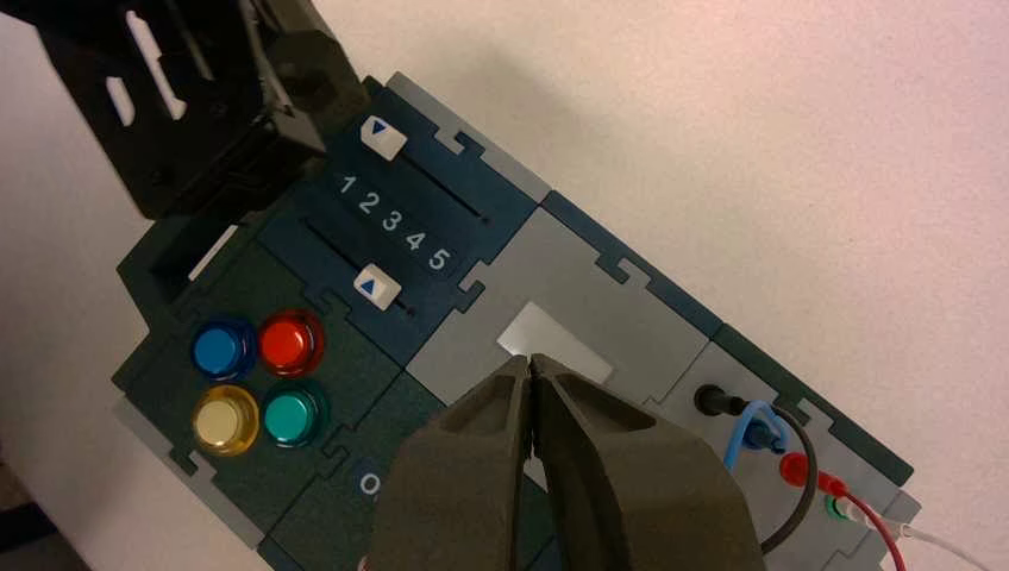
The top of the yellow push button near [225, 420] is 3.7 inches above the table.
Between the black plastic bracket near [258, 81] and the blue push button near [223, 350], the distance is 6.4 inches.
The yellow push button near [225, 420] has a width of 1.1 inches.
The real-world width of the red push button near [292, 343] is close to 1.1 inches.
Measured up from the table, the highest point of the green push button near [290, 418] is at 3.7 inches.
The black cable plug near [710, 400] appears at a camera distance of 8.5 inches.
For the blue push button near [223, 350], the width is 1.1 inches.
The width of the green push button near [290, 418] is 0.9 inches.
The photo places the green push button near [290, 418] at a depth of 9.0 inches.
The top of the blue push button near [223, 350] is 3.7 inches above the table.
